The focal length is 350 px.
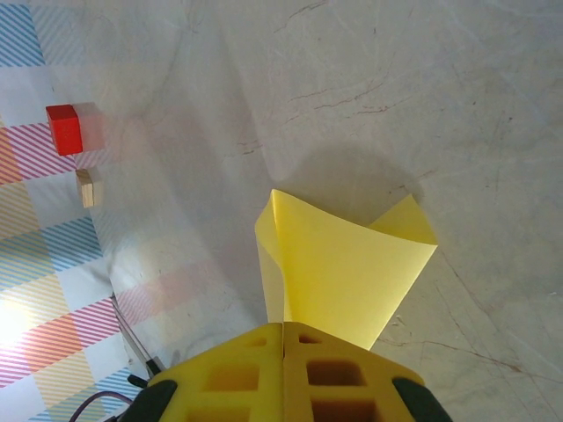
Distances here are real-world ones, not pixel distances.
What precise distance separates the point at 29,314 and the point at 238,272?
59.7cm

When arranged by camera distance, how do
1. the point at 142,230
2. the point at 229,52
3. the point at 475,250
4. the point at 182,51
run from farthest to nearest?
the point at 142,230, the point at 182,51, the point at 229,52, the point at 475,250

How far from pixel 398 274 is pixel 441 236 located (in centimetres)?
2.0

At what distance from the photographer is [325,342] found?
0.254ft

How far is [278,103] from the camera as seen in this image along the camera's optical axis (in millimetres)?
137

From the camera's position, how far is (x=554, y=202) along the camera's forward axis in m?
0.076

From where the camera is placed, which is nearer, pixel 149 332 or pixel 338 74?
pixel 338 74

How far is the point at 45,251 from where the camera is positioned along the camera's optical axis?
0.604 metres

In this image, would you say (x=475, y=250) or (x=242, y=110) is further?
(x=242, y=110)

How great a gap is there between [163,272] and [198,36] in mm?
236

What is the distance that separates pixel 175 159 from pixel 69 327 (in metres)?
0.596

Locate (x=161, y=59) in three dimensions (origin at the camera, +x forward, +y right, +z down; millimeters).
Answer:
(206, -70, -92)

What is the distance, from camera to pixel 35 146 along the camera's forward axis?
568 millimetres

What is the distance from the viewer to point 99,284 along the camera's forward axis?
0.677m

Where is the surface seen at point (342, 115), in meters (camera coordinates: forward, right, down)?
(0.114, 0.022, -0.032)

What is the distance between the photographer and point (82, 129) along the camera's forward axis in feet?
1.451

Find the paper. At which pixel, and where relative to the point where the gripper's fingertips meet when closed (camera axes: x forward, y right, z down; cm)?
(352, 273), offset (2.8, 2.5, -1.3)

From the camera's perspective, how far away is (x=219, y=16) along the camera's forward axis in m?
0.150
